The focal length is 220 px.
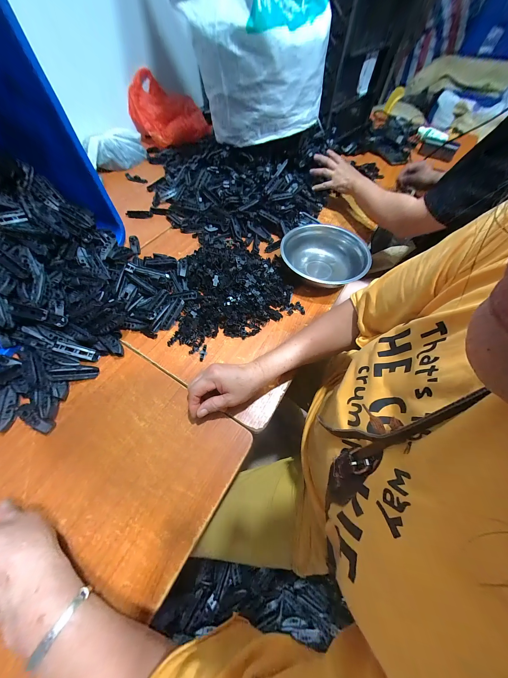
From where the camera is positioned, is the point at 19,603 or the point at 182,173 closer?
the point at 19,603

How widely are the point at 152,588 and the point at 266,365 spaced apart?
1.024ft

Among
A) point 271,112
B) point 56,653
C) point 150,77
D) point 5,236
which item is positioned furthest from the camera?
point 150,77

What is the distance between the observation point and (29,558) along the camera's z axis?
8.39 inches

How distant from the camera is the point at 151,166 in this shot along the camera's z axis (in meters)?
0.793

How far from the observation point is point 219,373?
13.02 inches

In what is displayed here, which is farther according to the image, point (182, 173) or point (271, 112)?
point (182, 173)

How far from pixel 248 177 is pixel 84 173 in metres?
0.386

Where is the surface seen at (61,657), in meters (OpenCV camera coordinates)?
(-0.159, 0.262, 0.178)

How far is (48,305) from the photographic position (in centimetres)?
40.1

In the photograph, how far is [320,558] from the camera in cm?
34.2

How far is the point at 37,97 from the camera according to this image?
37.1cm

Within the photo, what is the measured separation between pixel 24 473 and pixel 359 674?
44.9cm

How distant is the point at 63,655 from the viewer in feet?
0.587

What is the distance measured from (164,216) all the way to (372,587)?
2.616 feet

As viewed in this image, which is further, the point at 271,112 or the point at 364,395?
the point at 271,112

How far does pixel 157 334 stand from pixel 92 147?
0.768 m

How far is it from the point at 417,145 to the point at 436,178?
0.460 meters

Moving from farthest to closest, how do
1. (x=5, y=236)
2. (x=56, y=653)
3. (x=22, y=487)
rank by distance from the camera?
(x=5, y=236)
(x=22, y=487)
(x=56, y=653)

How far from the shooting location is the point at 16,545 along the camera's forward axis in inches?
8.59

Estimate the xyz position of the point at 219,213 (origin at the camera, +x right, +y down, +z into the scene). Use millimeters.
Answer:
(-98, -351, 610)

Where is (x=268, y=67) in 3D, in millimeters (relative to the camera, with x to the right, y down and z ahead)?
(32, -611, 490)

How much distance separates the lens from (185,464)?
33.1 centimetres
